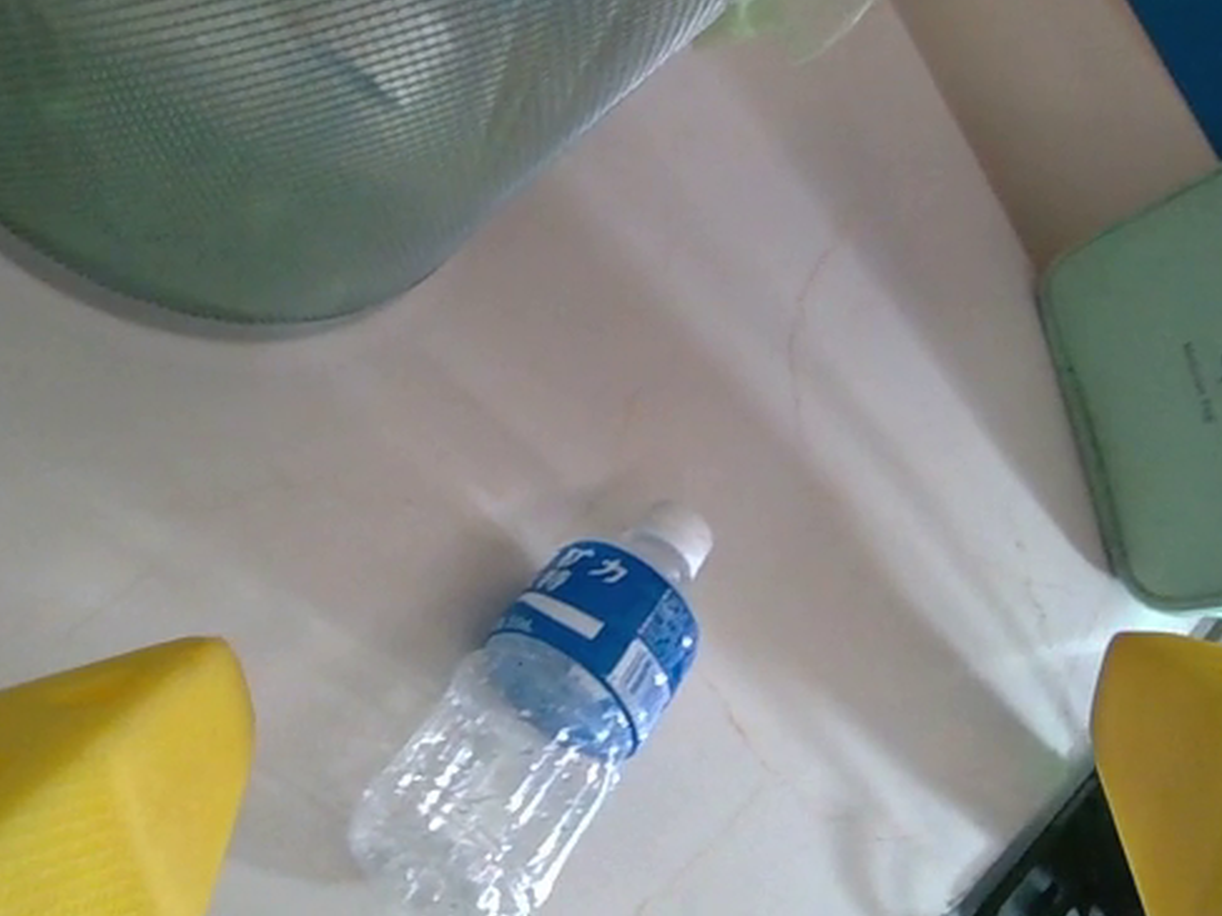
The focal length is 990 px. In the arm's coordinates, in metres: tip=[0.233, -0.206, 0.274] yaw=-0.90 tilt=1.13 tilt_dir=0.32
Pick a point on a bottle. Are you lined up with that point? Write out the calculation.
Bottle: at (470, 821)
Spot straight below the gripper: (122, 857)
Offset right in the image ≈ 0.091 m
Offset up in the image ≈ 0.012 m
Image right, in the arm's axes = (cos(yaw), sin(yaw)) = (cos(-0.90), sin(-0.90)) = (0.622, -0.783)
Image up, in the arm's axes = (-sin(yaw), cos(yaw)) = (0.783, 0.622)
Move = offset right × image right + offset up × image up = 0.091 × (0.622, -0.783) + 0.012 × (0.783, 0.622) = (0.066, -0.064) m
Goal = tip + move = (0.233, -0.206) + (0.066, -0.064) = (0.299, -0.270) m
Length of the move = √(0.066² + (-0.064)²) = 0.092 m
Lined up (within 0.02 m)? 0.092 ≥ 0.02, so no
